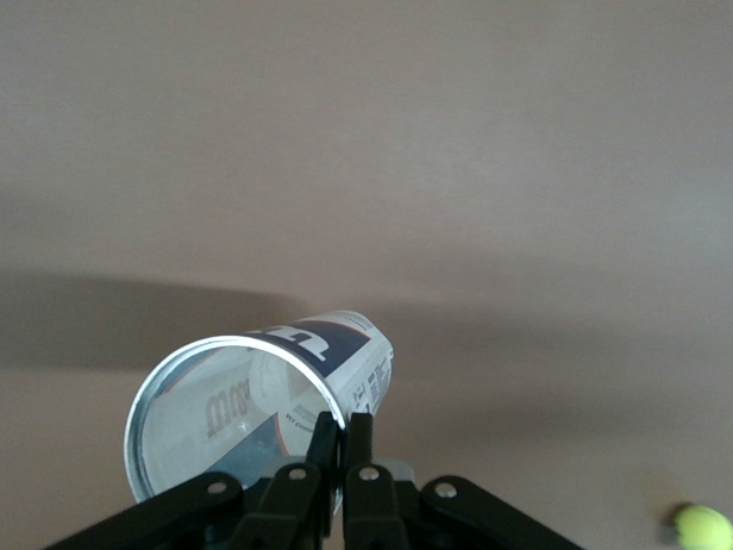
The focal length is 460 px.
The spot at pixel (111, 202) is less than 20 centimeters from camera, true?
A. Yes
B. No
B
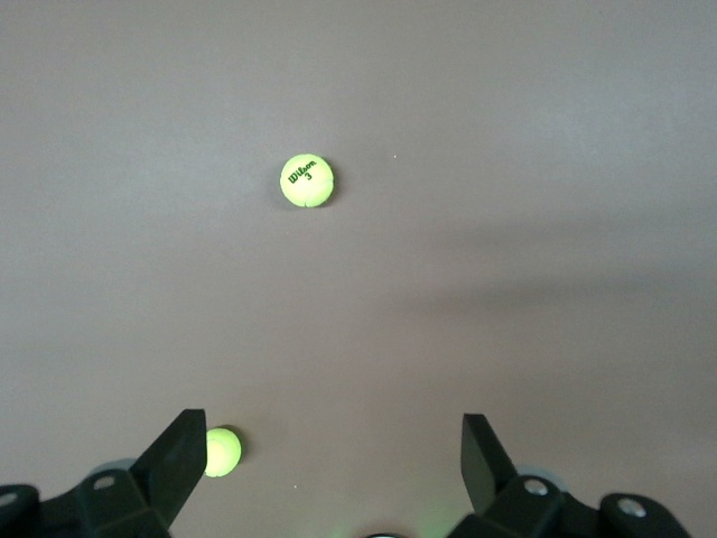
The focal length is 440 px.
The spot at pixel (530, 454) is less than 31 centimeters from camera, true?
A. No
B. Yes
A
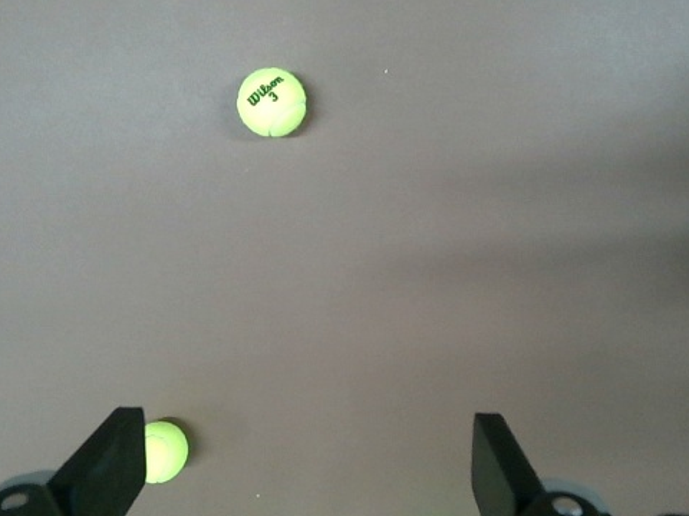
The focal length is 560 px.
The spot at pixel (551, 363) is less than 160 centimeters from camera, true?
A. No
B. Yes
B
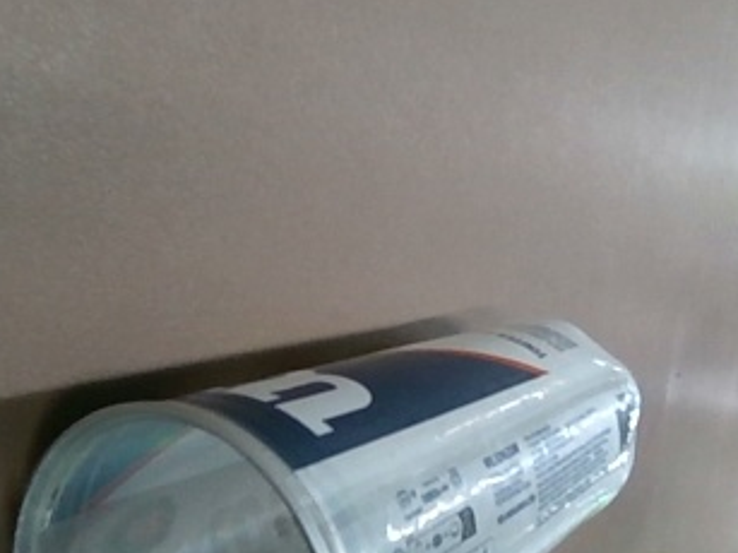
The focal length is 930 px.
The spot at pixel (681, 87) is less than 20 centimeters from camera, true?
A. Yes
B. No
B
